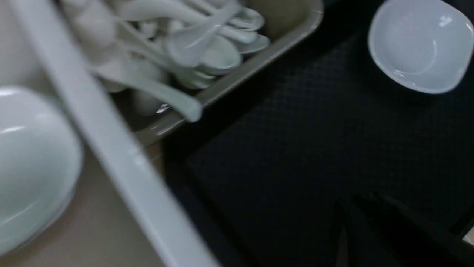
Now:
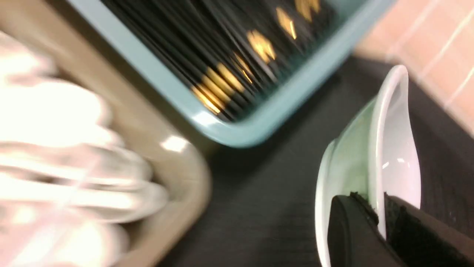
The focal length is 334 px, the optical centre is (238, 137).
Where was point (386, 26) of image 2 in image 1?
out of view
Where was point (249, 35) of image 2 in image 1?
out of view
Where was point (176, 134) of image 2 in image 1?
out of view
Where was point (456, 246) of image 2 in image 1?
on the gripper
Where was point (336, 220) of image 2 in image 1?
on the gripper
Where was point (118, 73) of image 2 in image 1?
out of view
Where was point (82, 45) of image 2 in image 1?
out of view
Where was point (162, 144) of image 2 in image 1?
out of view
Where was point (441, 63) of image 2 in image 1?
out of view
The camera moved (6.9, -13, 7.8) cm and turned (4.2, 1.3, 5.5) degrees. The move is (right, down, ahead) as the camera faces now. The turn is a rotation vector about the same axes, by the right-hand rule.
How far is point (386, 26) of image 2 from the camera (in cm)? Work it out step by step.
Same point in image 1: out of view, so can't triangulate
Depth ≈ 40.7 cm
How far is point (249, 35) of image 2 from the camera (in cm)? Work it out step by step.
Same point in image 1: out of view, so can't triangulate
Depth ≈ 34.6 cm
